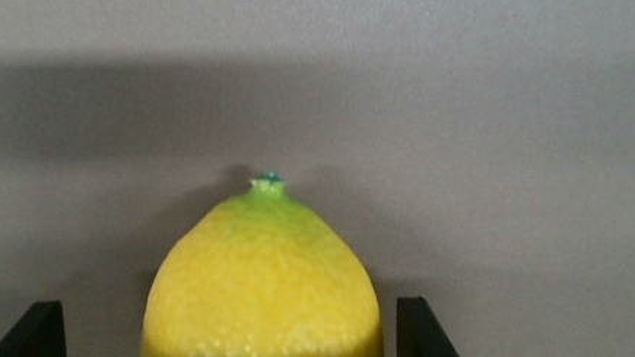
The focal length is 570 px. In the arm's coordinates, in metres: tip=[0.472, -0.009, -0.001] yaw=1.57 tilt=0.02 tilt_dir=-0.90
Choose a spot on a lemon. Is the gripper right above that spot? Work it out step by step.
Lemon: pixel (260, 356)
Spot straight below the gripper: (232, 308)
Gap right in the image ~ 0.010 m
Gap up in the image ~ 0.014 m (measured parallel to the ground, though from here the point appears below the landing spot)
Image right, in the arm's axes = (cos(yaw), sin(yaw)) = (cos(1.57), sin(1.57)) = (0.001, 1.000)
Image up, in the arm's axes = (-sin(yaw), cos(yaw)) = (-1.000, 0.001)
Move = gap right * image right + gap up * image up = 0.010 * (0.001, 1.000) + 0.014 * (-1.000, 0.001) = (-0.014, 0.010) m
New position = tip + move = (0.472, -0.009) + (-0.014, 0.010) = (0.458, 0.001) m
Length of the move = sqrt((-0.014)**2 + 0.010**2) = 0.017 m
Lined up (within 0.02 m)? 0.017 < 0.02, so yes
